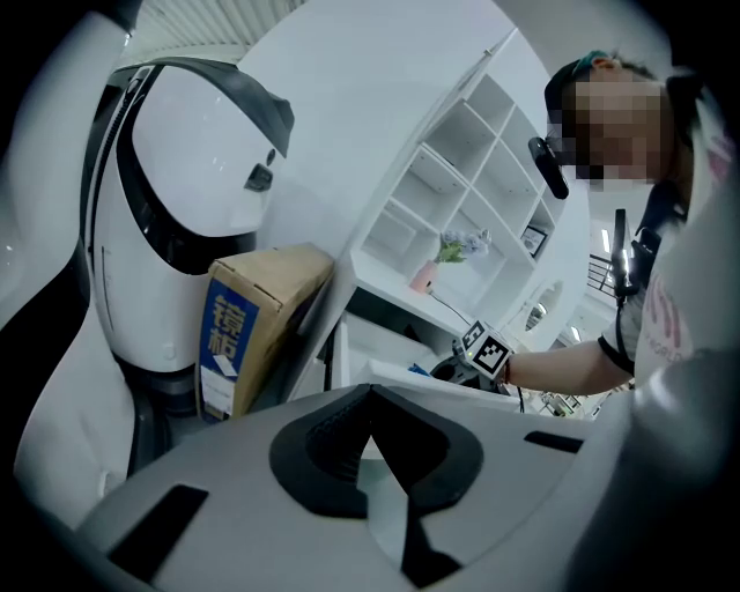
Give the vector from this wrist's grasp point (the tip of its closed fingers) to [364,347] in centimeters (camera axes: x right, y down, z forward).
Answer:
(-1.8, 9.7, 39.1)

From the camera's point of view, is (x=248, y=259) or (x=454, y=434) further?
(x=248, y=259)

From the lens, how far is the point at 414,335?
2.279 feet

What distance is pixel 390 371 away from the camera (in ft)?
0.55

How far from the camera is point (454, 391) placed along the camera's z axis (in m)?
0.20

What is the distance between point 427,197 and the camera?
2.662 ft

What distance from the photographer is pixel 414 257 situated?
81.0 cm

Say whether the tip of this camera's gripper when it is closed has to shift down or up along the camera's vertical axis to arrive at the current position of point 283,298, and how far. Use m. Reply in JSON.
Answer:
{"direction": "up", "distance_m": 0.049}

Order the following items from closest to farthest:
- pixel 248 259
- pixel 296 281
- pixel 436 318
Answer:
pixel 248 259 → pixel 296 281 → pixel 436 318

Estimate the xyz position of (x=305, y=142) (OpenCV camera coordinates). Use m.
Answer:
(-0.302, -0.746, 0.659)

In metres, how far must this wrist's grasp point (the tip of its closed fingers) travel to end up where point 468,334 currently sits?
0.27

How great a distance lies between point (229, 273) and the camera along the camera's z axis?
244mm

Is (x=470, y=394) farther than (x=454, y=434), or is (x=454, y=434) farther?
(x=470, y=394)

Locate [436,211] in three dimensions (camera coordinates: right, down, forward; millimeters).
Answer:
(338, -423, 782)

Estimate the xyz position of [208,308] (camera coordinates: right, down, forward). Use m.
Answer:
(-0.294, 0.022, 0.257)

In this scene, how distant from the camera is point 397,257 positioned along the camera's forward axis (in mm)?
936

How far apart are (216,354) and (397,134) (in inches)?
44.08

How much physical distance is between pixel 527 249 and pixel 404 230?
771 millimetres

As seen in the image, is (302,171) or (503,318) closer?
(302,171)

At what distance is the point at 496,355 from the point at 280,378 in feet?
2.85

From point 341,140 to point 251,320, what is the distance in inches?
35.42

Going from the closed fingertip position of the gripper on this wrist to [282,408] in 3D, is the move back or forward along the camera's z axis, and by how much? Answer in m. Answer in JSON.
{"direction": "back", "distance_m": 0.037}

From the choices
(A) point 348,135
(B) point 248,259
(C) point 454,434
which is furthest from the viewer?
(A) point 348,135

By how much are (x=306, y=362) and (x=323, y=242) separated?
2.084 ft

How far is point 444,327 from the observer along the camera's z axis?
1.355 feet

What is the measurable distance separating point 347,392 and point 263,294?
237 millimetres

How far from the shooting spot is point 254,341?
28.5 centimetres
